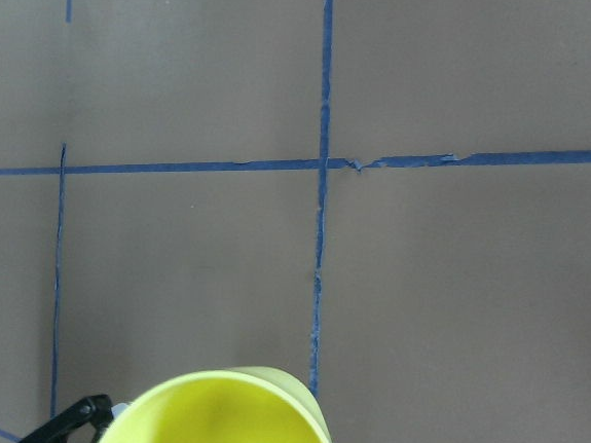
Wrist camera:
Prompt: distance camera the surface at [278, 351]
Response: 495 millimeters

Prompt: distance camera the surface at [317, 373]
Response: 475 millimeters

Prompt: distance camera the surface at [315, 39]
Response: 480 millimeters

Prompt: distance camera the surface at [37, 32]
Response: 691 millimeters

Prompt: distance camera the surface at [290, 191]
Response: 491 millimeters

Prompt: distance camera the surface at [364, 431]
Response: 451 millimeters

